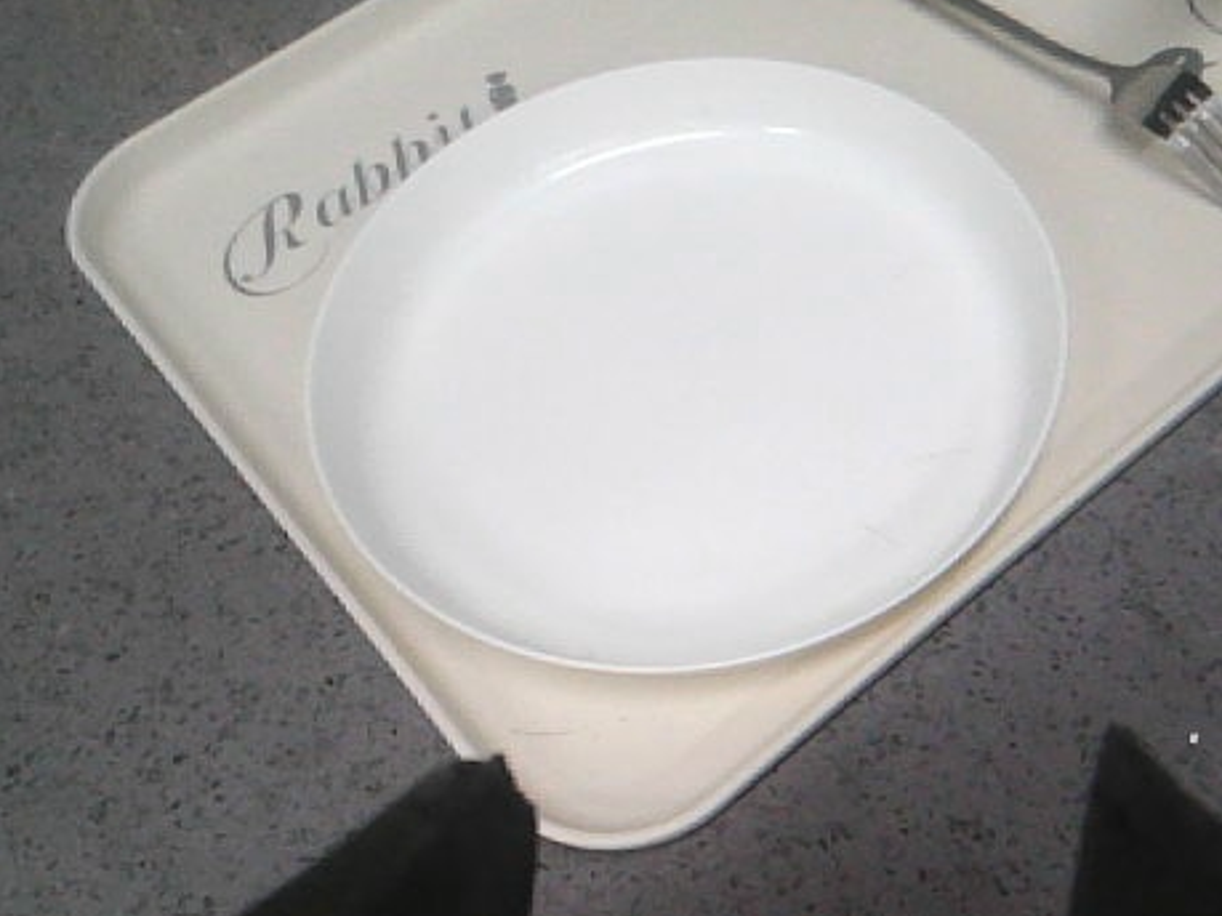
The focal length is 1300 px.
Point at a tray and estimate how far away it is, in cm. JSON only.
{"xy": [211, 227], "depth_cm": 37.5}
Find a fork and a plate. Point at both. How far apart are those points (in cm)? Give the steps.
Fork: at (1159, 94), depth ≈ 35.2 cm
Plate: at (685, 363), depth ≈ 33.4 cm
Difference in the image plane ≈ 14.6 cm
Depth difference = 35.2 − 33.4 = 1.8 cm
Distance = √(difference in the image plane² + depth difference²) = √(14.6² + 1.8²) = 14.7 cm
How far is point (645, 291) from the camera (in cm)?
34.7
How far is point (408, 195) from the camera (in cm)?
34.7
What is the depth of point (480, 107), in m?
0.392
